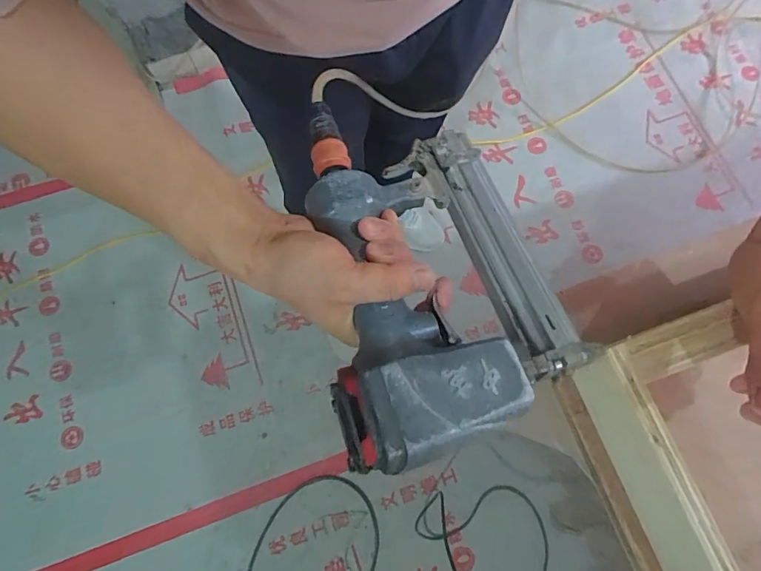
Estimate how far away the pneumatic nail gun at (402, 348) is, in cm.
32.6
